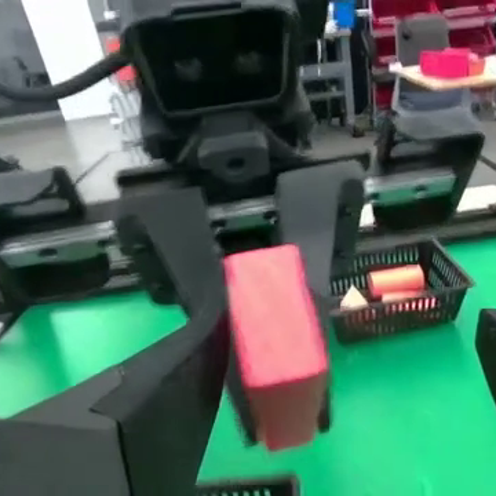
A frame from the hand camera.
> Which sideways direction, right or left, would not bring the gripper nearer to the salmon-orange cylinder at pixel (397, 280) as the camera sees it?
Left
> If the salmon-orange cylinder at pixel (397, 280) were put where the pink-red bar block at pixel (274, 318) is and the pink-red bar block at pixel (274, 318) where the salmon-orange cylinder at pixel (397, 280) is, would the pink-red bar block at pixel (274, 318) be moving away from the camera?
Yes
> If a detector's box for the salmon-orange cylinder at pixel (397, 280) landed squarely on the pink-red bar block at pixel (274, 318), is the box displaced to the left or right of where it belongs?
Left
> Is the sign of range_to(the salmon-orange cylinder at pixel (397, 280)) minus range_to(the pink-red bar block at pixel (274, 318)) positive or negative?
Positive
